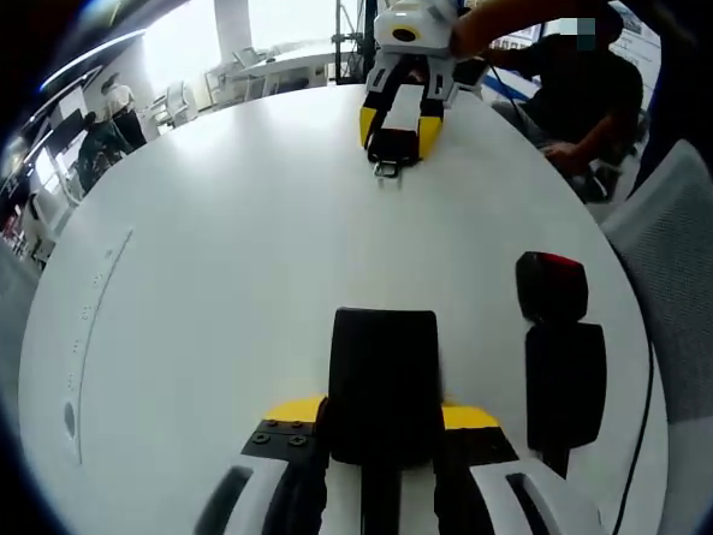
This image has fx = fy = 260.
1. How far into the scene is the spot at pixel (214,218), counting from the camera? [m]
0.218
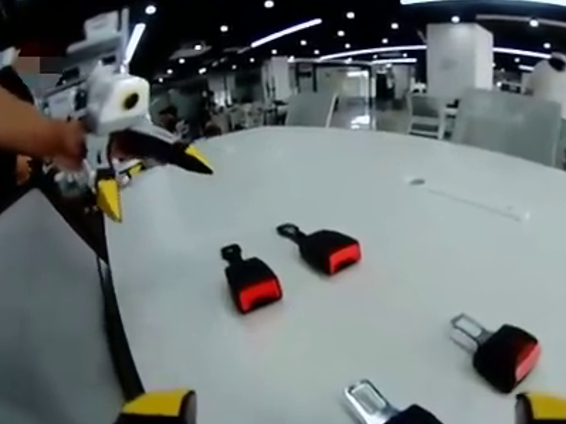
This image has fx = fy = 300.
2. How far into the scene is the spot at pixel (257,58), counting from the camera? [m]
6.671
